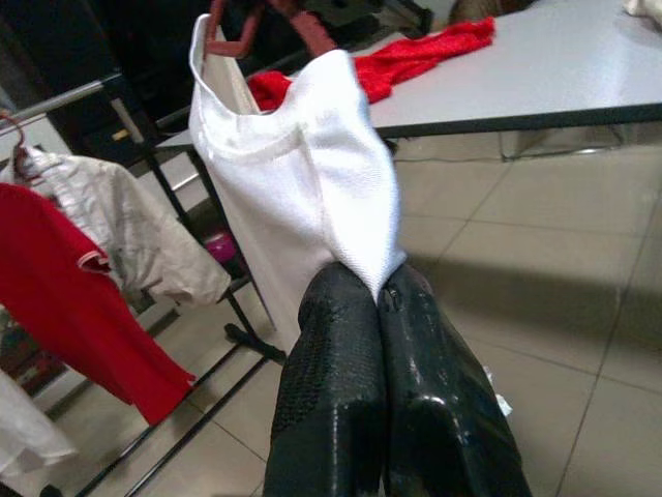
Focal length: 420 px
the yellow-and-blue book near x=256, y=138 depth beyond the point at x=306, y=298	No yellow-and-blue book in this image
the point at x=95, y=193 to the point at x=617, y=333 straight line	50.0 inches
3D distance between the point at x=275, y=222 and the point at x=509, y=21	43.7 inches
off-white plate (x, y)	Off-white plate not visible
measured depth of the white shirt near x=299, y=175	3.9 inches
